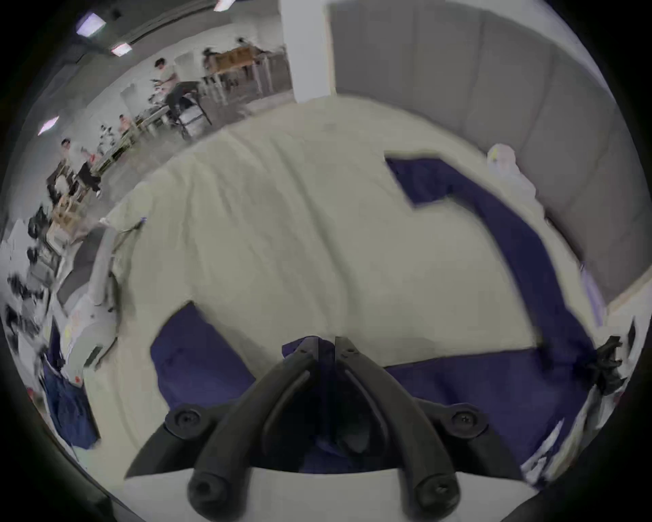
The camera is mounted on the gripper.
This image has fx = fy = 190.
(1) Determine the distance from the spot at (218, 322) to the spot at (444, 201). In mm, please.
Solution: approx. 329 mm
(2) Say which is more distant from the camera: the spot at (190, 263) or the spot at (315, 138).
Solution: the spot at (315, 138)
(3) Kindly provide the distance between the spot at (221, 239) and the spot at (264, 277). In mm, please.
Solution: approx. 87 mm
(4) From this vantage point, how far off is the spot at (221, 239)? In mm, please.
Solution: approx. 225 mm
(5) Tell me the distance between the camera and the spot at (218, 322). In mm, please.
Solution: approx. 174 mm
